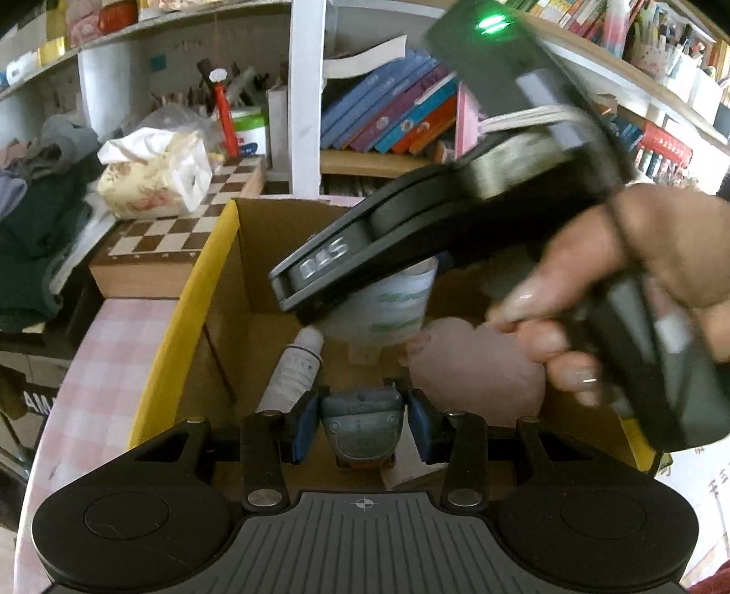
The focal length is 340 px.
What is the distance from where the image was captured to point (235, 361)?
0.237 m

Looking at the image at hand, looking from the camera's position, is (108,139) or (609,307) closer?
(609,307)

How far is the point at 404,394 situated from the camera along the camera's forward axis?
13.3cm

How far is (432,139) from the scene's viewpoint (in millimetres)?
493

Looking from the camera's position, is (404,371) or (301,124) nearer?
(404,371)

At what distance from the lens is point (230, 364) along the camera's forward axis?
221 mm

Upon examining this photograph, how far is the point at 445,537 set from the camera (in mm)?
49

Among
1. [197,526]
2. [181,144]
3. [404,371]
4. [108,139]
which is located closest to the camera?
[197,526]

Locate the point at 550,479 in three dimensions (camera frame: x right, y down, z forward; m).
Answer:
(0.040, 0.036, 0.060)

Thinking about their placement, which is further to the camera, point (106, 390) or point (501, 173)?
point (106, 390)

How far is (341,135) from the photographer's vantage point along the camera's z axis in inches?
19.45

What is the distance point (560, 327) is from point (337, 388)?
18.1cm

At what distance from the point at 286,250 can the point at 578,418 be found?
0.240 metres

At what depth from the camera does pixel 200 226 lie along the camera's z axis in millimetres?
317

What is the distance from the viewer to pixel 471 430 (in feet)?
0.289

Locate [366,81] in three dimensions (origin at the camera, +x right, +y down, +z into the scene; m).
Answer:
(0.000, -0.360, 0.435)

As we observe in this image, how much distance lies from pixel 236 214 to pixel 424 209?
17.7cm

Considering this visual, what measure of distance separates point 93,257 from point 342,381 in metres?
0.321

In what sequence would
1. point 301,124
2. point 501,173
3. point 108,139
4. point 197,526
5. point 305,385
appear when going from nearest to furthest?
1. point 197,526
2. point 501,173
3. point 305,385
4. point 301,124
5. point 108,139

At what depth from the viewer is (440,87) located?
437 mm

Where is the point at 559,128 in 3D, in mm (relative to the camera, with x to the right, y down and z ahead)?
(48, -47, 66)

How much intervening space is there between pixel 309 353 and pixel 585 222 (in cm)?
19.7

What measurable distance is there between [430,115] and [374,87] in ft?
0.328
